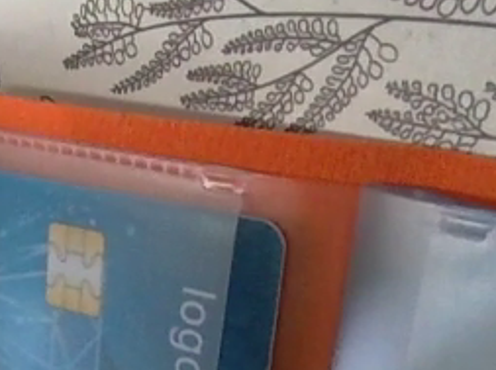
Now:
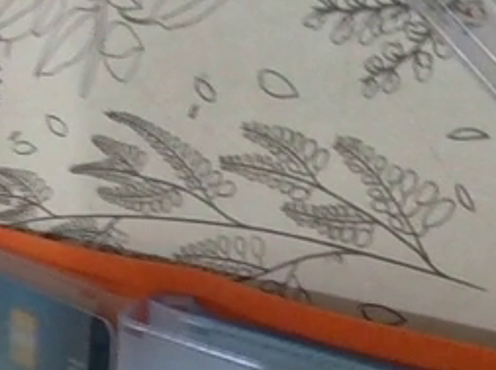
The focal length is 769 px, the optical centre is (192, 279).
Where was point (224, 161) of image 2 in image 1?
out of view
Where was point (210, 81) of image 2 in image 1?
out of view
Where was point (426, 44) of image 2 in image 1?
out of view
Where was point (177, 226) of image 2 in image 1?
out of view
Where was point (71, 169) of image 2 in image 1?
out of view
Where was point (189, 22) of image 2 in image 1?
out of view
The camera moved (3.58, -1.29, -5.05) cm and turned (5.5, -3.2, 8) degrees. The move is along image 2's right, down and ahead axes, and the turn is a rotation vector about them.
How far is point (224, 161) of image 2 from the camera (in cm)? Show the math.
Same point in image 1: out of view, so can't triangulate
Estimated depth ≈ 12.1 cm
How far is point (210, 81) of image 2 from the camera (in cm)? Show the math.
Same point in image 1: out of view, so can't triangulate
Estimated depth ≈ 12.0 cm
